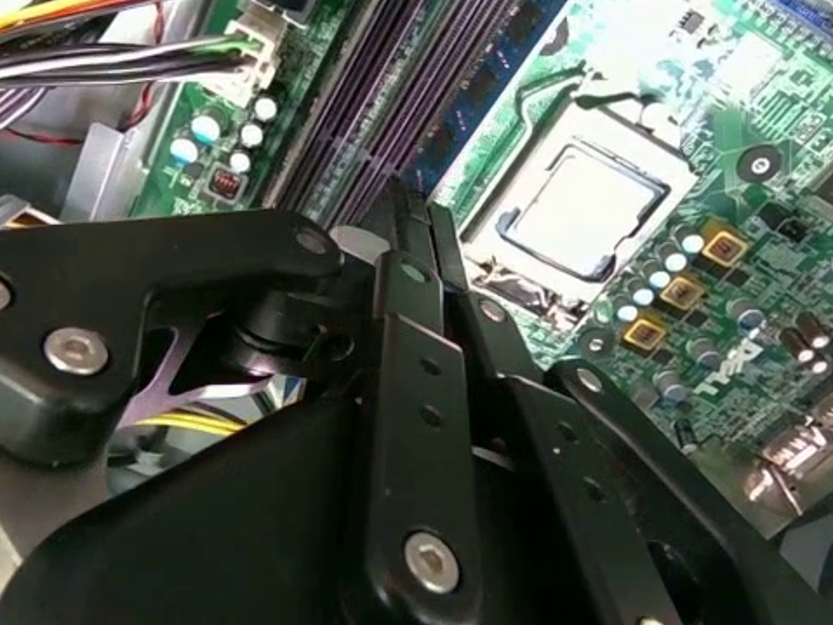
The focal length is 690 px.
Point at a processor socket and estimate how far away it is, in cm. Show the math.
Pixel: (592, 185)
Endpoints: (519, 276), (639, 127)
Apparent size = √((639 - 519)² + (276 - 127)²) = 191 px
True size ≈ 5.6 cm
Depth = focal length · true size / apparent size = 690 · 5.6 / 191 = 20.2 cm
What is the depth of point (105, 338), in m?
0.076
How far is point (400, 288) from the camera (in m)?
0.114
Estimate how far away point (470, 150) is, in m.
0.198
